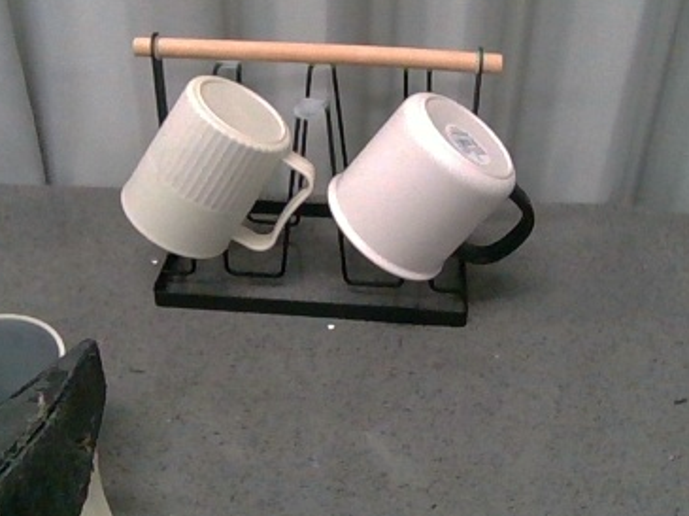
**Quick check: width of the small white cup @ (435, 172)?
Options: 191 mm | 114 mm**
114 mm

